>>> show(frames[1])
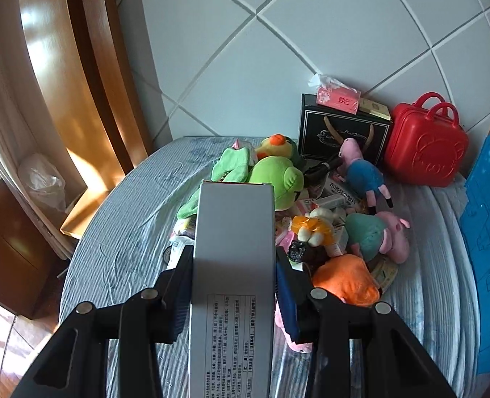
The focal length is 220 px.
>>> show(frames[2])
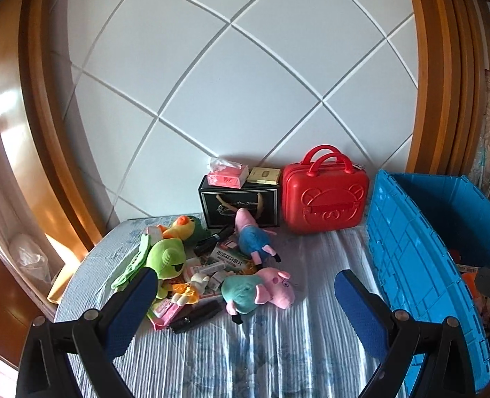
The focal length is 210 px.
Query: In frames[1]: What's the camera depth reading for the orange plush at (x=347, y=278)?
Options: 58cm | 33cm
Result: 33cm
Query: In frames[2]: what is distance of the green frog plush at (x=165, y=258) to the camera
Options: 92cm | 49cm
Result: 49cm
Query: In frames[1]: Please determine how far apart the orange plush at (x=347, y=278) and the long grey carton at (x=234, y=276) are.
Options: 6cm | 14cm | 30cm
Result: 30cm
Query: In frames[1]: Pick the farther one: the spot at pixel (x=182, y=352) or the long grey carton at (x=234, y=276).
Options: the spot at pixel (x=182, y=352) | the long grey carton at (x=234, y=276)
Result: the spot at pixel (x=182, y=352)
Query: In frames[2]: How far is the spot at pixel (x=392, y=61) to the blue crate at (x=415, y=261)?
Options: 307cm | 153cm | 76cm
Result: 76cm
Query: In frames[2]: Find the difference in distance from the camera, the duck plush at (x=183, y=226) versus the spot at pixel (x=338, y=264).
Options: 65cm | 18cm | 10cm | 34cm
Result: 10cm
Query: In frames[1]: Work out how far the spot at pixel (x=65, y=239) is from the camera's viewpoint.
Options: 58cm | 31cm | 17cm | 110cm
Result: 110cm
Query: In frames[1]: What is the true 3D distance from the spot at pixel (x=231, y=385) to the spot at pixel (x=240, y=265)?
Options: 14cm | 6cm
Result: 6cm
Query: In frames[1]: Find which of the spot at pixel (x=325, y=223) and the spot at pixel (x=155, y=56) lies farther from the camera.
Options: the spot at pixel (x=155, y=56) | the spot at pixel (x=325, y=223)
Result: the spot at pixel (x=155, y=56)
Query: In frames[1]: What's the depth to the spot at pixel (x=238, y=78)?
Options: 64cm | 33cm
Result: 64cm
